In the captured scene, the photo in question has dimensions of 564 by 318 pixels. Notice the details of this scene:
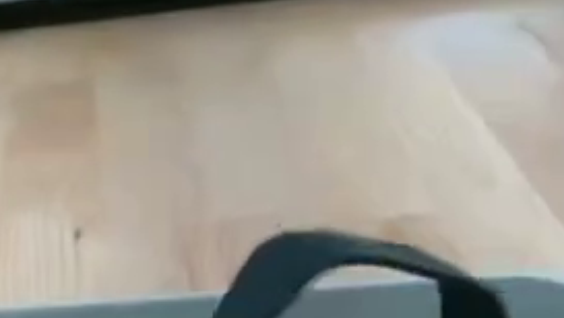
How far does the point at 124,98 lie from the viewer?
355mm

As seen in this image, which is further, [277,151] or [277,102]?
[277,102]

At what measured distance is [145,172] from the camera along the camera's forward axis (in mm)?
309

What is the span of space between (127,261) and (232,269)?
4.3 centimetres

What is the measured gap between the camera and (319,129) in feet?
1.12

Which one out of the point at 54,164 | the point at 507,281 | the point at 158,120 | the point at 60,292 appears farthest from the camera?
the point at 158,120

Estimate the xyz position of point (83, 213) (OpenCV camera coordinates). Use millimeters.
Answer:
(-87, 24, 285)

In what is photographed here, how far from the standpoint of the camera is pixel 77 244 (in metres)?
0.27

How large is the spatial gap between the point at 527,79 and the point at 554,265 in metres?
0.13

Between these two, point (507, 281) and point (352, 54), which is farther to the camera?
point (352, 54)

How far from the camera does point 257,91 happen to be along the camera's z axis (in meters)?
0.36

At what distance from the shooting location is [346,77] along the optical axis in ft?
1.23

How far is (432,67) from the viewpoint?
0.39m

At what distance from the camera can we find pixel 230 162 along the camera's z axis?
0.32 m

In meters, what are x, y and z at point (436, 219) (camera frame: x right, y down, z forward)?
(0.063, 0.026, 0.295)

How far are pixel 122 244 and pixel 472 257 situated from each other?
0.14 meters

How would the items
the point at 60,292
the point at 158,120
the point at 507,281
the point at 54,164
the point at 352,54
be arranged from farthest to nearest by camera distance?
the point at 352,54 > the point at 158,120 > the point at 54,164 > the point at 60,292 > the point at 507,281

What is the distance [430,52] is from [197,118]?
0.457 feet

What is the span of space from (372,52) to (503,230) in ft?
0.47

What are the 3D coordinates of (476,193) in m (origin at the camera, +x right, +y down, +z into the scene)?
(0.082, 0.016, 0.310)

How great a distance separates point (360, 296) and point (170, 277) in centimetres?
11.0

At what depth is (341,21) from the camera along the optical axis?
42.3cm

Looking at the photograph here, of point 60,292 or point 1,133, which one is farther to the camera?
point 1,133
